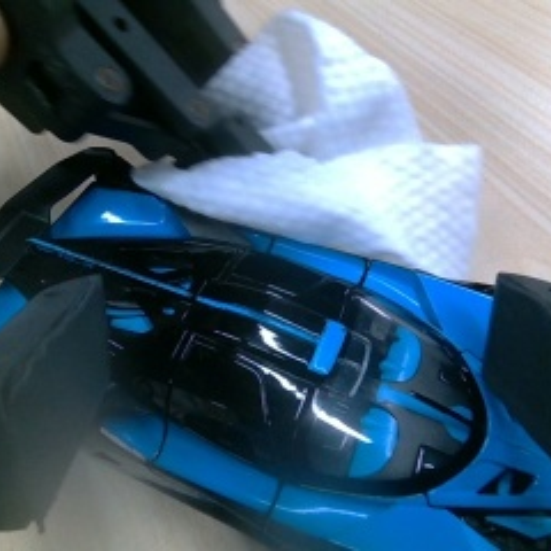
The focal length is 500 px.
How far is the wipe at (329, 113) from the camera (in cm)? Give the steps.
Real size ≈ 5.0 cm
Opposite edges: (296, 237), (350, 40)
Apparent size = √((350 − 296)² + (237 − 40)²) = 204 px
Depth = focal length × real size ÷ apparent size = 500 × 5.0 ÷ 204 = 12.3 cm
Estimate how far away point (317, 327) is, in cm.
9.7
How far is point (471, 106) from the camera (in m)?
0.185
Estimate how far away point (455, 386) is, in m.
0.099
